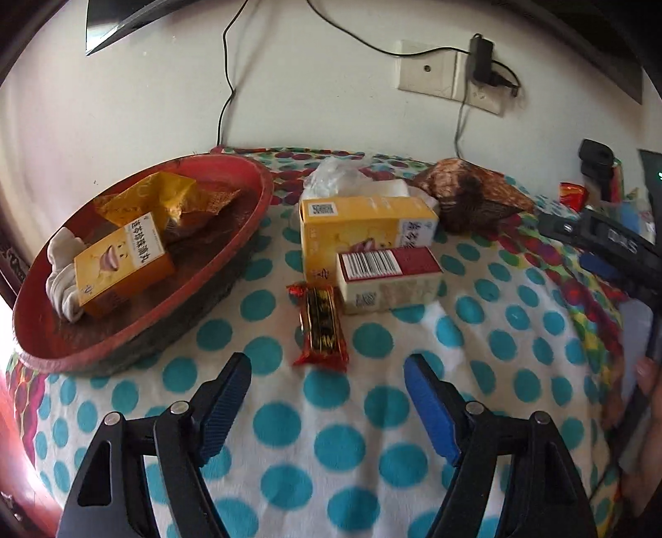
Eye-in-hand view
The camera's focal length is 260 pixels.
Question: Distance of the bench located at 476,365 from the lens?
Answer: 13.0 cm

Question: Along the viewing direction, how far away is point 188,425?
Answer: 5.9 cm

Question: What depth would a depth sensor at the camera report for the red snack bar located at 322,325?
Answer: 13.4 cm

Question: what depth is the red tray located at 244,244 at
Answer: 15.3 cm

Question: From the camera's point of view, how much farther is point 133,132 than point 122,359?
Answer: 25.5 cm

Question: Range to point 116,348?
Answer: 9.1 cm

